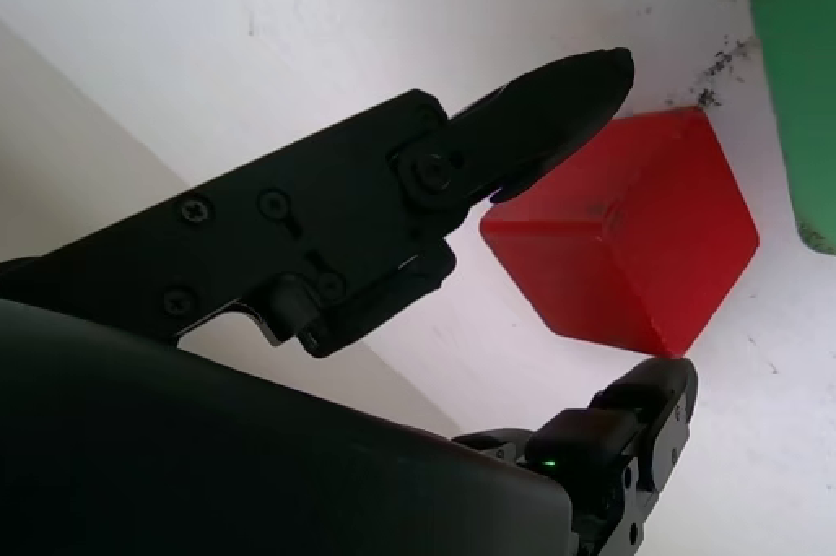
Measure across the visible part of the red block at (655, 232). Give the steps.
Actual span ≈ 6.5 cm
Endpoints: (540, 314), (732, 178)
Apparent span = √((732 - 540)² + (314 - 178)²) = 235 px
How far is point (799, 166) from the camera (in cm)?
9.3
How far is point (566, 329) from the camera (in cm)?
18.9
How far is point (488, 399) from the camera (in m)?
0.542
